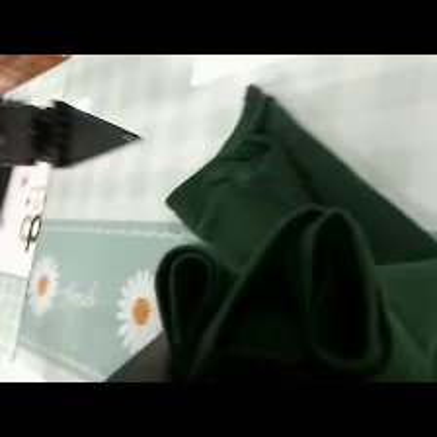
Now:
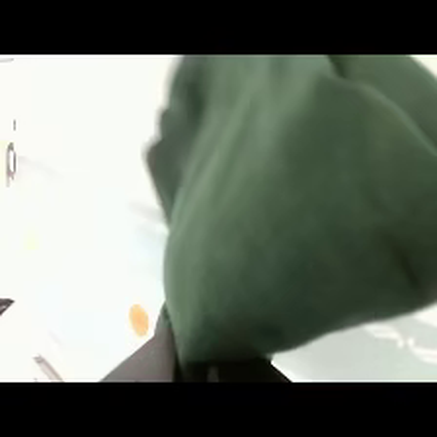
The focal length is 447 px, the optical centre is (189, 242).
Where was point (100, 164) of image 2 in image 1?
[122, 192]
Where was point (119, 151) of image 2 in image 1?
[140, 178]
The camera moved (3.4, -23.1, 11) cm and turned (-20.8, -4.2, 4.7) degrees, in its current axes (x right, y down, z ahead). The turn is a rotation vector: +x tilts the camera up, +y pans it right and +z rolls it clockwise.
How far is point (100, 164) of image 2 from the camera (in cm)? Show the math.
In image 1: (122, 192)
Lens distortion: small
Without the rotation = (122, 192) rotated by (20.8, 4.2, -4.7) degrees = (138, 19)
Shift in y = 19 - 164 = -145 px
Pixels from centre = 19 - 242 = -223 px
Depth = (focal length * move down - pixels from centre * move ahead) / shift = (447 * (-23.1) - (-223) * 11) / (-145) = (-10325.7 - (-2453)) / (-145) = -7872.7 / (-145) = 54.3 cm
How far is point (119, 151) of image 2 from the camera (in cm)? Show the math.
In image 1: (140, 178)
Lens distortion: small
Without the rotation = (140, 178) rotated by (20.8, 4.2, -4.7) degrees = (156, 0)
Shift in y = 0 - 151 = -151 px
Pixels from centre = 0 - 242 = -242 px
Depth = (focal length * move down - pixels from centre * move ahead) / shift = (447 * (-23.1) - (-242) * 11) / (-151) = (-10325.7 - (-2662)) / (-151) = -7663.7 / (-151) = 50.8 cm
